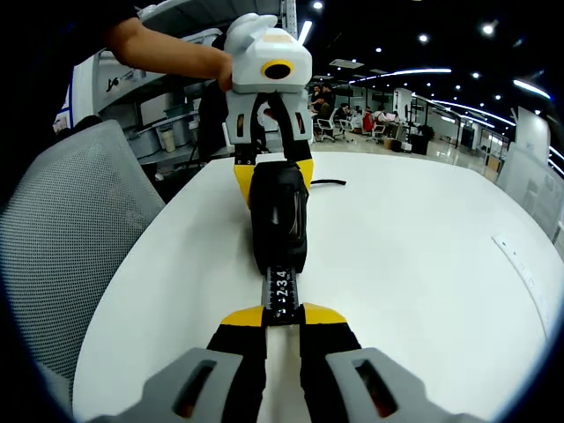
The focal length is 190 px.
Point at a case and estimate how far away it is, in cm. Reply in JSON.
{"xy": [278, 208], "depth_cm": 13.8}
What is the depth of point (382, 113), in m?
3.842
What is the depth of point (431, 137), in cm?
358.0
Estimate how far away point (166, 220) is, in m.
0.246
